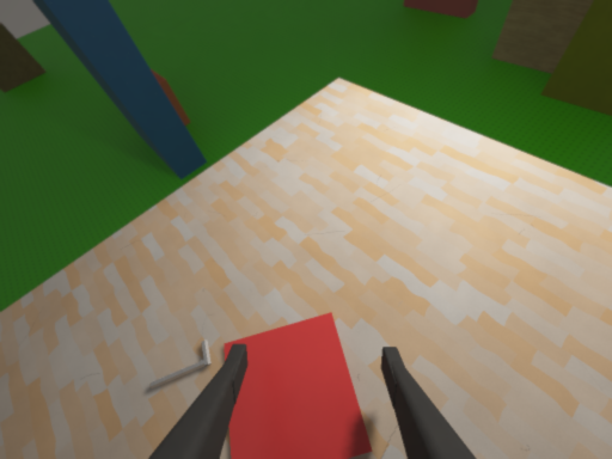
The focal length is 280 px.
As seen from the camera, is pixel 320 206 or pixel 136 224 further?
pixel 136 224

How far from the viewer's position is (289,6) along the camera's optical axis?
220.0cm

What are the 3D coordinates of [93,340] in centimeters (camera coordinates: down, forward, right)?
(8.5, 21.5, -16.3)

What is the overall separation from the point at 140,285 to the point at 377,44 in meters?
1.92

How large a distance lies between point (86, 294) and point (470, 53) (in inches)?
74.21

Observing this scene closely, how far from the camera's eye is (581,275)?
184 millimetres

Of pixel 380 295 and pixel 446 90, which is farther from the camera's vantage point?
pixel 446 90

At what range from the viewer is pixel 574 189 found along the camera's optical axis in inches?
8.61

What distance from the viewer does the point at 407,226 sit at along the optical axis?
8.85 inches

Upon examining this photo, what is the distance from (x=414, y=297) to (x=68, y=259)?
140.2 centimetres

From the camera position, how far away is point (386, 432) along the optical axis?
156mm

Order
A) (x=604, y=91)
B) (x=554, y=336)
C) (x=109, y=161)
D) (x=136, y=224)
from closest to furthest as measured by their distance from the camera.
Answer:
(x=554, y=336)
(x=136, y=224)
(x=604, y=91)
(x=109, y=161)

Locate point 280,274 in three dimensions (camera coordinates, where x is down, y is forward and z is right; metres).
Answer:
(0.035, 0.220, -0.020)

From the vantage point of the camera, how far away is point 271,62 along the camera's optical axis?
5.755 ft

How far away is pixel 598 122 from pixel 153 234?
5.134 feet

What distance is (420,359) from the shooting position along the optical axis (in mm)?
173

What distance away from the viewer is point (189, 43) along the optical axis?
6.970 ft
